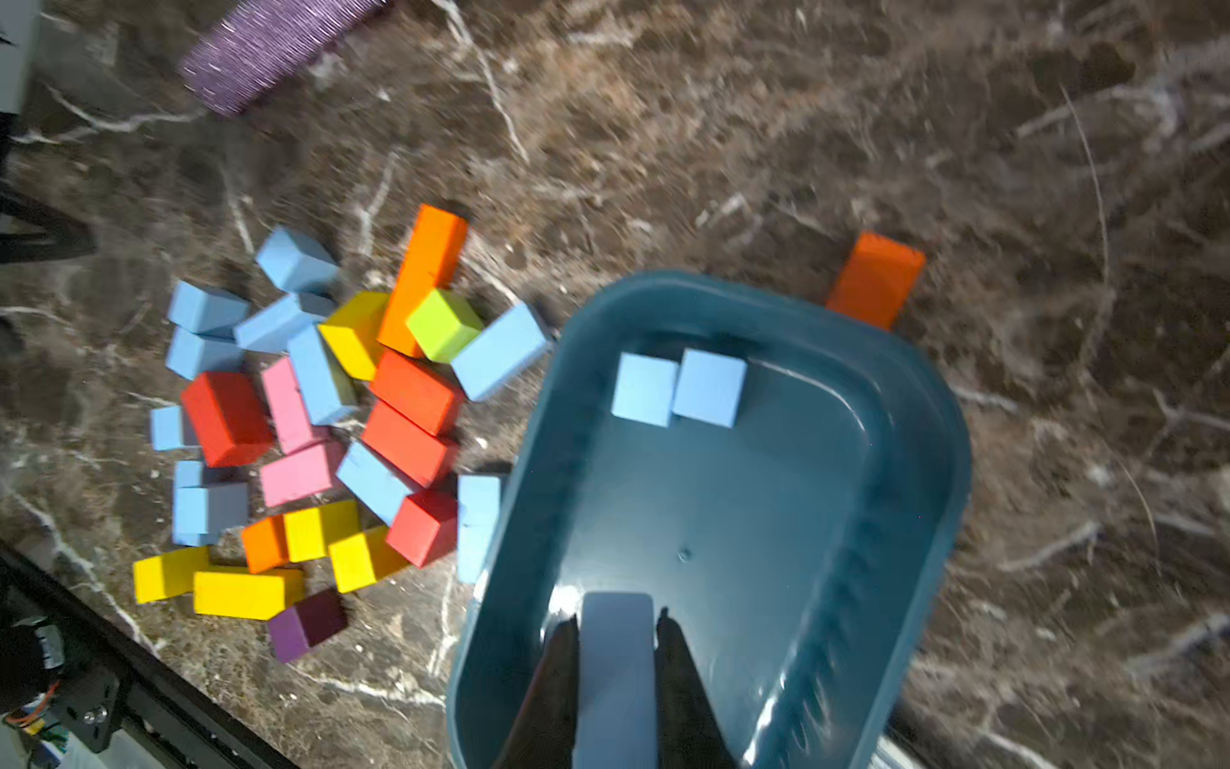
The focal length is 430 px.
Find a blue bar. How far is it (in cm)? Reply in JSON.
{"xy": [615, 671], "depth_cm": 6.9}
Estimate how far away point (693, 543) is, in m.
0.23
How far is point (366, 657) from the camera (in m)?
0.30
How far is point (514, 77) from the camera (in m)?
0.28
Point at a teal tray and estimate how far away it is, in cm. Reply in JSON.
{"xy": [958, 466], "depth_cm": 15.2}
